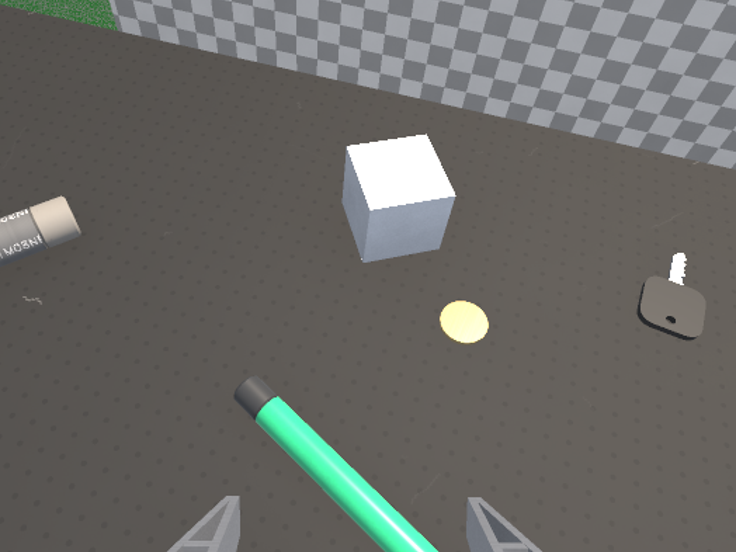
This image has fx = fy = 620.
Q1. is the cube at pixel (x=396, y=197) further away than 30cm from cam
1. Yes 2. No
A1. 2.

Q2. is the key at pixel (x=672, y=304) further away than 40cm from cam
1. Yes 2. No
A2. 2.

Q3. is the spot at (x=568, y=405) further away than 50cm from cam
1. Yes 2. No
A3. 2.

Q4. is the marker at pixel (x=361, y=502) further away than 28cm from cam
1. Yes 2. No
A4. 2.

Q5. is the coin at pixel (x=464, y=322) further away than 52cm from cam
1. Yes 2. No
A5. 2.

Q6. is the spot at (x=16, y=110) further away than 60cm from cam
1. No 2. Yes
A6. 1.

